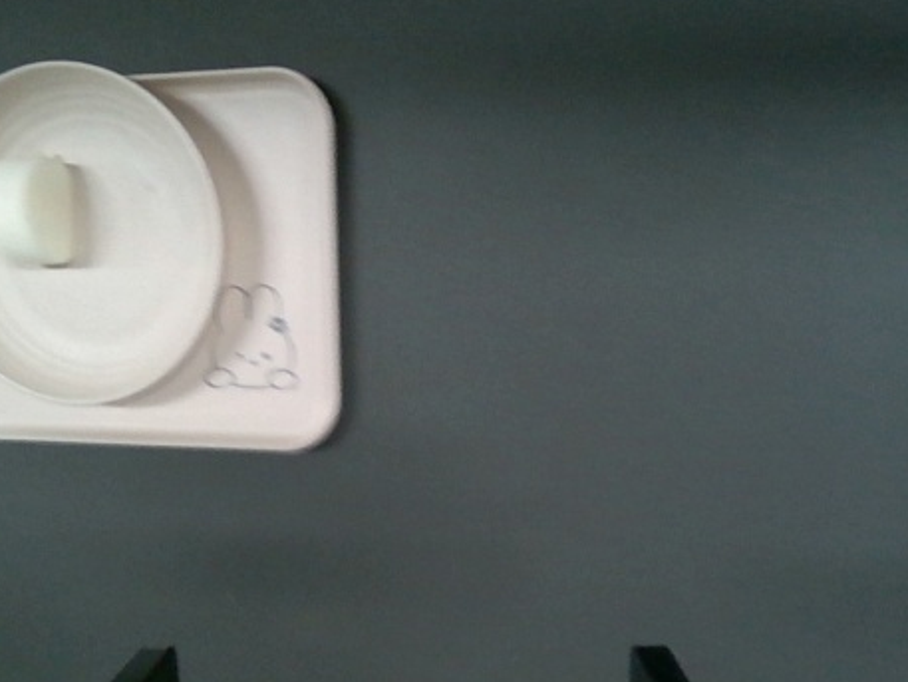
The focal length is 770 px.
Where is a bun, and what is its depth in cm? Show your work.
Location: (32, 209)
Opposite edges: (26, 160), (26, 263)
Size in the image = 263 − 160 = 103 px
Actual size ≈ 6.1 cm
Distance = focal length × actual size / size in the image = 770 × 6.1 / 103 = 45.6 cm
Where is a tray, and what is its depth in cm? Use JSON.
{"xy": [287, 181], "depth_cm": 44.8}
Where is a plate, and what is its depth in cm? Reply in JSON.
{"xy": [128, 311], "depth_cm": 48.0}
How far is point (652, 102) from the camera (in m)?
0.408
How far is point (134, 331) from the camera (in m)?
0.481
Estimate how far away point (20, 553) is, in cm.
52.3
